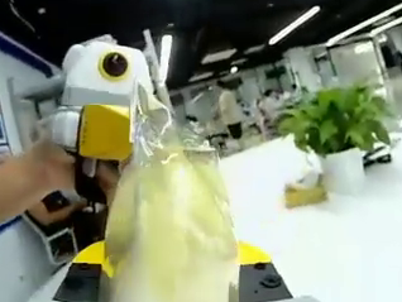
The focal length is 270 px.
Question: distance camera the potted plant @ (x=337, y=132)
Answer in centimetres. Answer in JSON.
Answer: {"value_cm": 67.5}

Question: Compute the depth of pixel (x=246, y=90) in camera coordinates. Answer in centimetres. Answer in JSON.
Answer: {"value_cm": 519.1}

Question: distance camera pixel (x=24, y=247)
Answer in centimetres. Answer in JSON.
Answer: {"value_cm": 165.3}

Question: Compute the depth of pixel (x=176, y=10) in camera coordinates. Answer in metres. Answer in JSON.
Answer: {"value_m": 3.358}

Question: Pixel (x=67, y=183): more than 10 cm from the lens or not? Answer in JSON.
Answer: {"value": true}

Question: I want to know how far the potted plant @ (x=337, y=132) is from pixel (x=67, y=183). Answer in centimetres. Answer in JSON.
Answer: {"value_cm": 67.6}

